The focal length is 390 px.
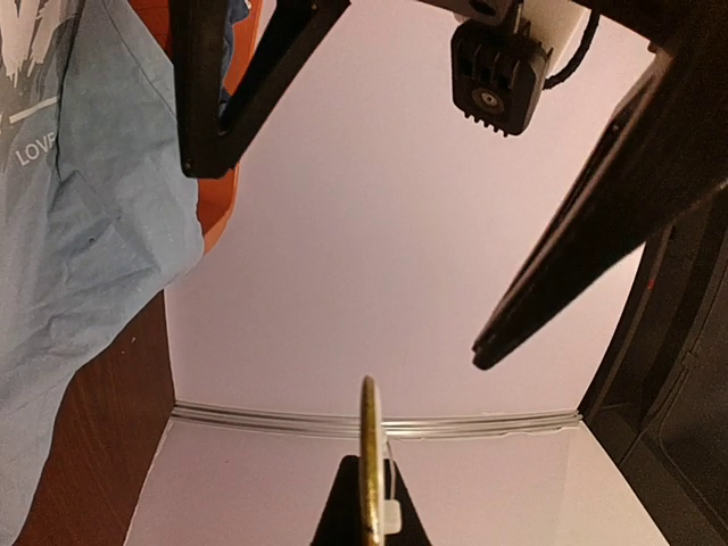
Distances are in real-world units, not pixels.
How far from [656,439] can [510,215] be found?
2149 millimetres

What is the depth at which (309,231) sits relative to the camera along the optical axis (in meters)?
0.61

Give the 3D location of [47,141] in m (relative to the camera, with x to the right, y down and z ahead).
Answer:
(-0.245, -0.098, 0.211)

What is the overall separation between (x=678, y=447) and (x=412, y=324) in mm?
2144

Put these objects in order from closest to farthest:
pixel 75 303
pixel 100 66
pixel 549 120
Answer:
pixel 100 66 → pixel 75 303 → pixel 549 120

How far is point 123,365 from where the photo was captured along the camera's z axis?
1.353 feet

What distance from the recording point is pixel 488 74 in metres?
0.13

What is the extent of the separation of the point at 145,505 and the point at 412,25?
86.1cm

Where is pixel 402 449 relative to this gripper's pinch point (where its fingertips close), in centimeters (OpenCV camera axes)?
(6.5, 30.9, 63.1)

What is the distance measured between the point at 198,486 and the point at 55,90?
60.2 cm

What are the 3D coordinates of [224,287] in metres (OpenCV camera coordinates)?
(-0.241, 0.028, 0.614)

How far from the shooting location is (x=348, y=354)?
2.291 feet

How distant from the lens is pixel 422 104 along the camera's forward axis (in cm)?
55.8

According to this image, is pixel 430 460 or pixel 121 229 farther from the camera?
pixel 430 460

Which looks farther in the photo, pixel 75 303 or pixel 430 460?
pixel 430 460

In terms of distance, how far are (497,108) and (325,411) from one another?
2.314 feet

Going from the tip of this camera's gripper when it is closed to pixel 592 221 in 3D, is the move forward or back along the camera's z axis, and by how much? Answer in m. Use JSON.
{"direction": "back", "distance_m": 0.045}

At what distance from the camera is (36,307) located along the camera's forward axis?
0.22 m

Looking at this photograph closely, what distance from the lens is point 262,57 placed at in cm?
9.7

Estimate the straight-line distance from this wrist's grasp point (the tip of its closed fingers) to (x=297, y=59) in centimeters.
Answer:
11.9

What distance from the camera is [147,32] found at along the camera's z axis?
21.2cm

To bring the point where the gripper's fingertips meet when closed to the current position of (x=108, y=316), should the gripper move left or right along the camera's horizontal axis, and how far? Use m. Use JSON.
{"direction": "left", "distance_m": 0.213}

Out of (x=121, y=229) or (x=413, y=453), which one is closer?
(x=121, y=229)

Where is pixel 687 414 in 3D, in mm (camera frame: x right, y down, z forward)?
(1830, 830, 1585)

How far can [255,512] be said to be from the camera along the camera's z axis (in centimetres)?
52.0

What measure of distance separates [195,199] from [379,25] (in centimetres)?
39.7

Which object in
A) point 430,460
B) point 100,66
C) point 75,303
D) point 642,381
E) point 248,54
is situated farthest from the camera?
point 642,381
